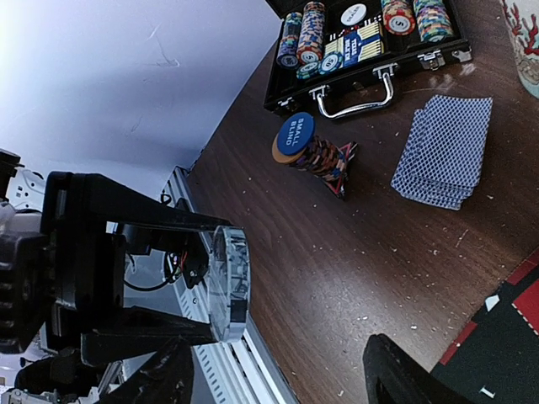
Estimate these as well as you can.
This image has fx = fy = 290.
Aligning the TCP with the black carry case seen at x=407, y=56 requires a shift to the right.
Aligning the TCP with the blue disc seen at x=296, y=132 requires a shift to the right.
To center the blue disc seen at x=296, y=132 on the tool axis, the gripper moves 2 cm to the right and 4 cm up.
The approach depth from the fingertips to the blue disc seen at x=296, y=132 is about 22 cm.
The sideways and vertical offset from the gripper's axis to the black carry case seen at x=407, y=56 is 14 cm to the right and 13 cm up.
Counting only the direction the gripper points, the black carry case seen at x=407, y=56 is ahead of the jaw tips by 23 cm.
